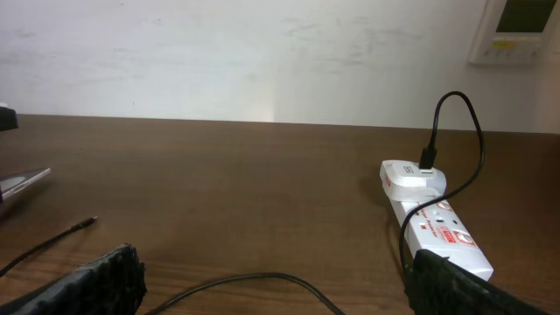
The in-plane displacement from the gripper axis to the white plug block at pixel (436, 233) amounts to 17 centimetres to the right and 13 centimetres down.
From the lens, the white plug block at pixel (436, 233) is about 30 centimetres away.
